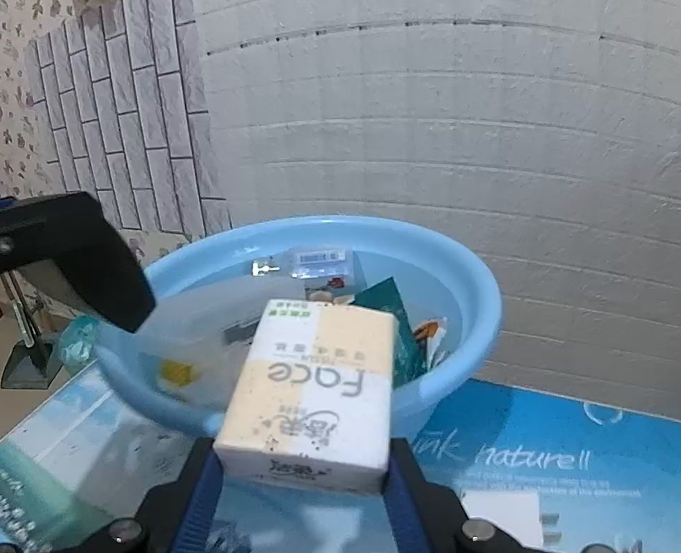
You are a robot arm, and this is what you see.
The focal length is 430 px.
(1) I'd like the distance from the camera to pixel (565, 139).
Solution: 22.8 inches
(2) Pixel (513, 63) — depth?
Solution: 21.9 inches
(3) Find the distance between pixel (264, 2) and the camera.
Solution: 25.1 inches
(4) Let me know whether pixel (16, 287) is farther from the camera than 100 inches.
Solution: no
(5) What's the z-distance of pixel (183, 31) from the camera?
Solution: 27.9 inches
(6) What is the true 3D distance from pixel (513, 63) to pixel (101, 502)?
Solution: 28.1 inches
